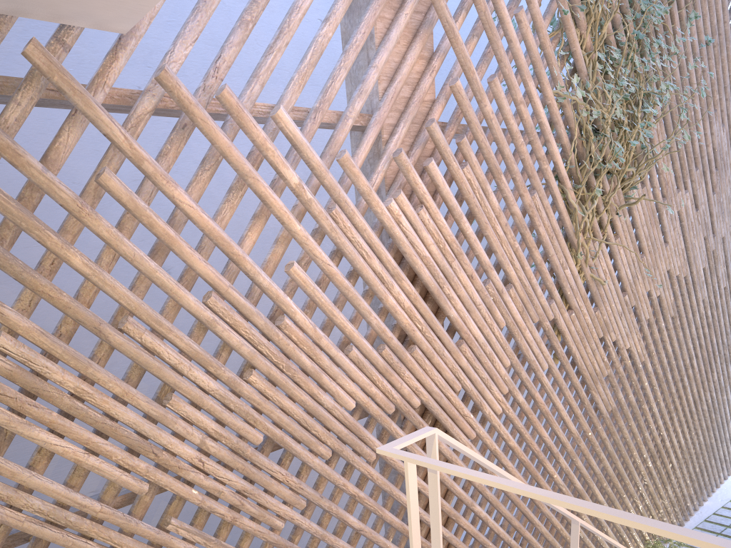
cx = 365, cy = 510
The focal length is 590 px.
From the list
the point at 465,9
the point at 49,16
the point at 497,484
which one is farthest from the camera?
the point at 465,9

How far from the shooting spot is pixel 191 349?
126 centimetres

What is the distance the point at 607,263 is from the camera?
2.60 m

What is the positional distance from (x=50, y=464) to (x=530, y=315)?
7.07 ft

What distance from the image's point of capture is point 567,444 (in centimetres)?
270

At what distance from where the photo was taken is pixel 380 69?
1.54 metres

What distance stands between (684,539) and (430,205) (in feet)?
4.74

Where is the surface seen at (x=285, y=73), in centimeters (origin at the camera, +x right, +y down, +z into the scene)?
(-39, -213, 286)

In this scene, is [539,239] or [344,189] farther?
[539,239]

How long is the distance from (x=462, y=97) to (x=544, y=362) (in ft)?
3.30

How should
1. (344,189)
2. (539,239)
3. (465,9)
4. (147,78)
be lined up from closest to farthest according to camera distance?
1. (344,189)
2. (465,9)
3. (539,239)
4. (147,78)

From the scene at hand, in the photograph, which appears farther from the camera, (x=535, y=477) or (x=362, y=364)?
(x=535, y=477)

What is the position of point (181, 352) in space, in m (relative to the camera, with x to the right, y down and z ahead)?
(-0.41, -0.35, 1.32)

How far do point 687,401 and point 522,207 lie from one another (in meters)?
2.41

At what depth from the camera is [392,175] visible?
5.53 ft

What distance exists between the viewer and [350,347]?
5.28ft

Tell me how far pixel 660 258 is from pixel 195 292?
236 centimetres

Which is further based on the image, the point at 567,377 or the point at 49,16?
the point at 567,377

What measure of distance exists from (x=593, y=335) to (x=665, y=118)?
1.08m

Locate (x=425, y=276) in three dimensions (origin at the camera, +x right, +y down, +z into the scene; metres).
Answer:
(0.18, -0.70, 1.75)

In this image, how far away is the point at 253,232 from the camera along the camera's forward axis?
1373 mm

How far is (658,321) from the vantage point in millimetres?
3211

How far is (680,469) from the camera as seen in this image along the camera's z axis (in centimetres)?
417
